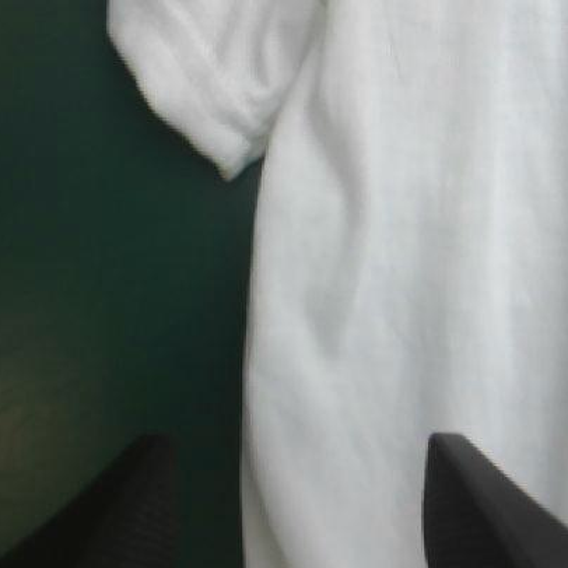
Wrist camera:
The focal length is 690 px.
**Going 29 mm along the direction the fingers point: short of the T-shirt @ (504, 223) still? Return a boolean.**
true

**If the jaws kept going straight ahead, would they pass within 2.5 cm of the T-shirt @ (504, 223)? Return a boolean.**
false

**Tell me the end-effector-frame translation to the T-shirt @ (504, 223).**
52 mm to the right; 28 mm up; 71 mm forward

